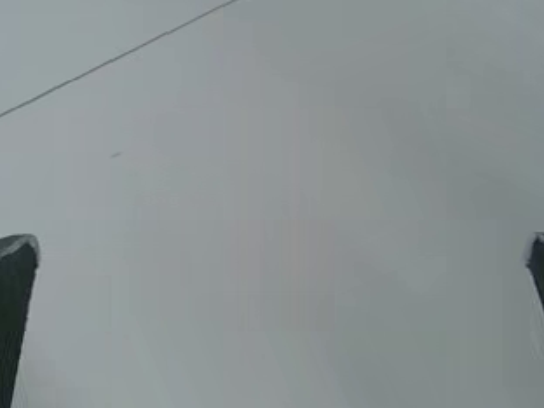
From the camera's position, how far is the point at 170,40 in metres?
0.309

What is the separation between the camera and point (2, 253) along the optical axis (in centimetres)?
8.5

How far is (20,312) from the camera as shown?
0.091 m

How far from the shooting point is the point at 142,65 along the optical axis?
30.0 centimetres
